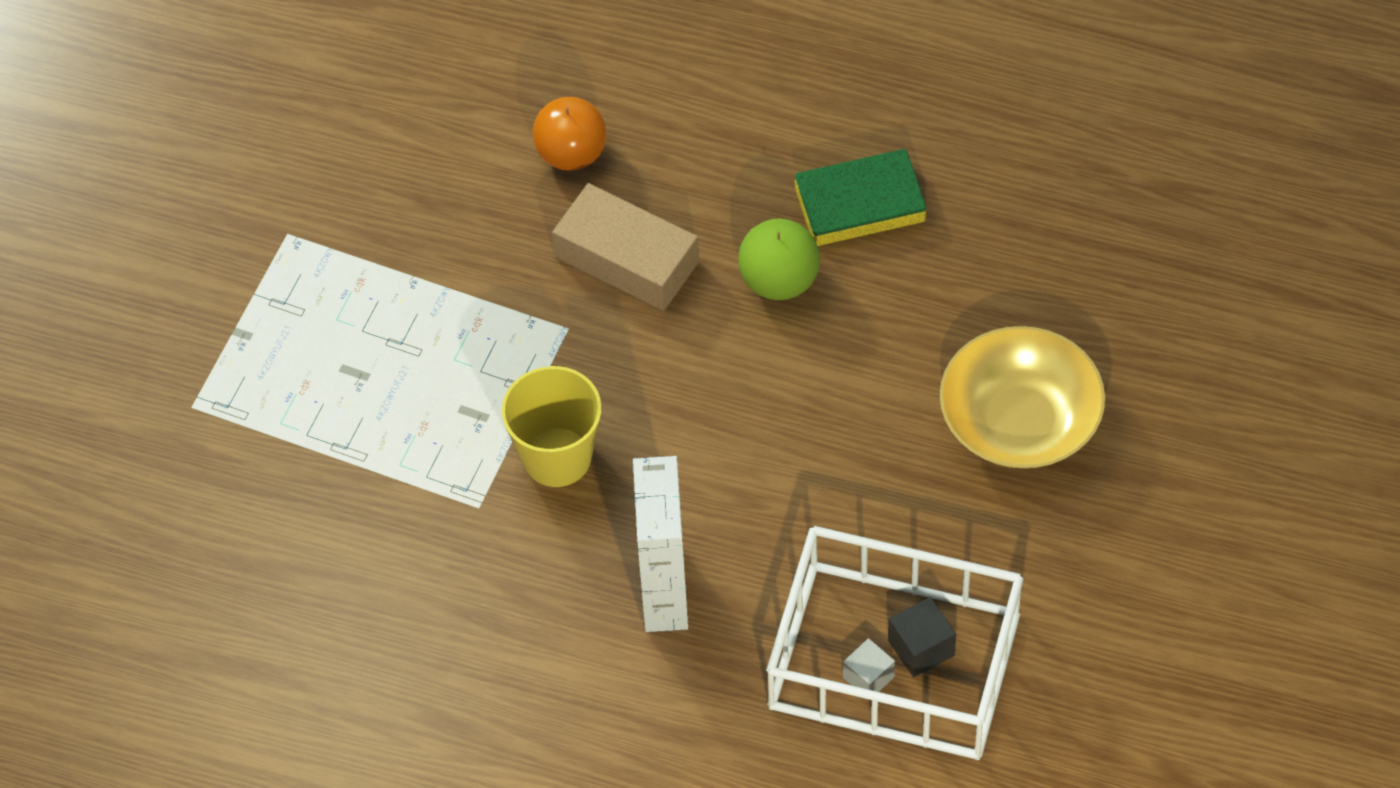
| the cube at <921, 637> distance from the block at <869, 667> | 0.05 m |
| 3D dist the sponge at <860, 197> to the box at <660, 543> | 0.51 m |
| range to the sponge at <860, 197> | 3.65 m |
| dist pixel <637, 272> to pixel <1245, 126> | 0.62 m |
| distance camera to pixel <1245, 126> | 3.71 m |
| depth to the cube at <921, 637> | 3.38 m |
